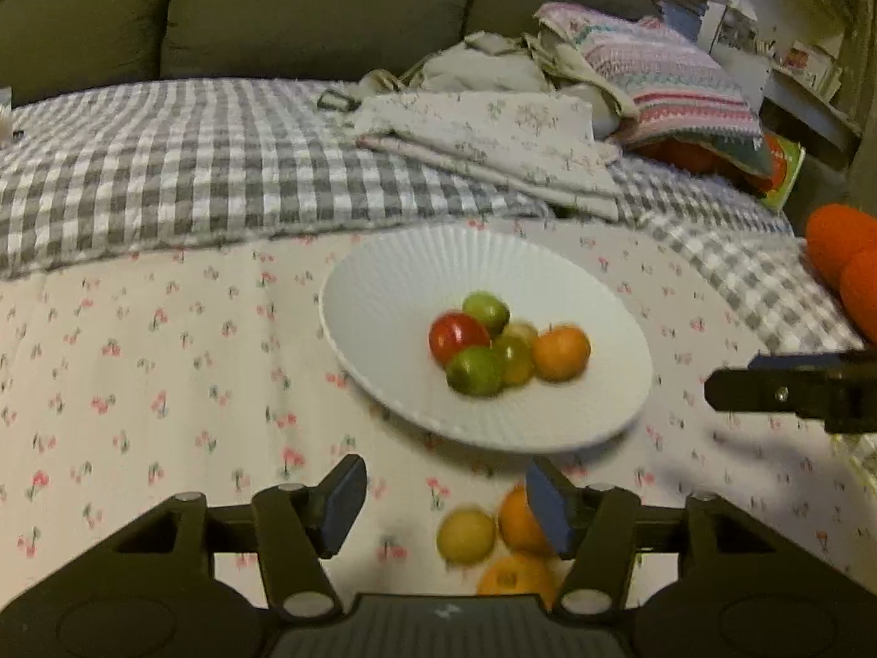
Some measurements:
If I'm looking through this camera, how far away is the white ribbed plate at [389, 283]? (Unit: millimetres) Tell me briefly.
Depth: 320 millimeters.
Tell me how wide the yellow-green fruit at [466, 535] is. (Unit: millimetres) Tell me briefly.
Best guess: 28 millimeters.
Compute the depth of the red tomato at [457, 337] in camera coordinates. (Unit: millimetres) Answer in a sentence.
The camera is 283 millimeters from the red tomato at [457, 337].
